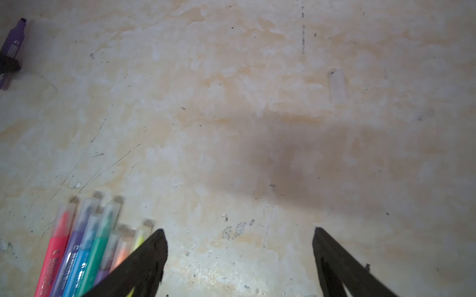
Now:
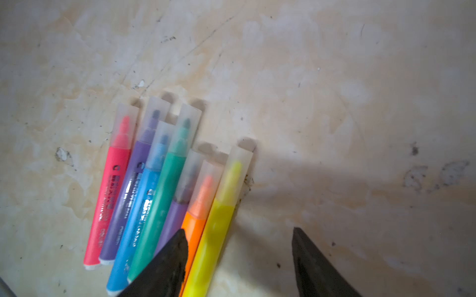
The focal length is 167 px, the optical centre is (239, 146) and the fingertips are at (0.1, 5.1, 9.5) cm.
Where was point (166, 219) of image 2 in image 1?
[94, 283]
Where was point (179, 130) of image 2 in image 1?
[104, 220]
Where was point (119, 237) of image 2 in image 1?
out of view
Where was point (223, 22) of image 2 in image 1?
[134, 147]
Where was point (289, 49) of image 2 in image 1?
[170, 165]
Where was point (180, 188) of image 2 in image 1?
[104, 260]
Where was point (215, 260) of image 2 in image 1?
out of view
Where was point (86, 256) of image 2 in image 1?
out of view
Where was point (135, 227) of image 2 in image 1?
[71, 294]
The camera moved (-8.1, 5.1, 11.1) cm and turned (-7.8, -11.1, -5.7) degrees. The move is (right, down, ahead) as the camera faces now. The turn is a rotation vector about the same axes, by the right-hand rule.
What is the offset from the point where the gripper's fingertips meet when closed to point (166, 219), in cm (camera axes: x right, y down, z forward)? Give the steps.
In image 1: (94, 283)
Lens distortion: small
With the camera's turn undone = (94, 283) rotated by (7.8, 11.1, 5.7) degrees = (143, 224)
Shift in x = 143 - 166 = -23 px
Pixels from centre = 143 - 239 = -96 px
Depth = (focal length × move right - pixels from centre × move ahead) / shift = (167 × (-8.1) - (-96) × 11.1) / (-23) = (-1352.7 - (-1065.6)) / (-23) = -287.1 / (-23) = 12.5 cm
Right of the camera ≈ -5.4 cm
Down from the camera ≈ 5.1 cm
Offset = (right, down, depth) - fingertips = (-5.4, 5.1, 12.5) - (0.1, 5.1, 9.5) = (-5.5, 0.0, 3.0) cm
Between the fingers? no
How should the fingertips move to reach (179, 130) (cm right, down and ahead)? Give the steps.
In image 1: (104, 220)
Lens distortion: small, but non-square pixels can throw off triangulation
Estimated depth ≈ 12.9 cm
Right of the camera = (x - centre x) × depth / focal length = (179 - 239) × 12.9 / 167 = -4.6 cm
Down from the camera = (y - centre y) × depth / focal length = (130 - 146) × 12.9 / 167 = -1.2 cm
Offset = (right, down, depth) - fingertips = (-4.6, -1.2, 12.9) - (0.1, 5.1, 9.5) = (-4.7, -6.3, 3.4) cm
Between the fingers? no
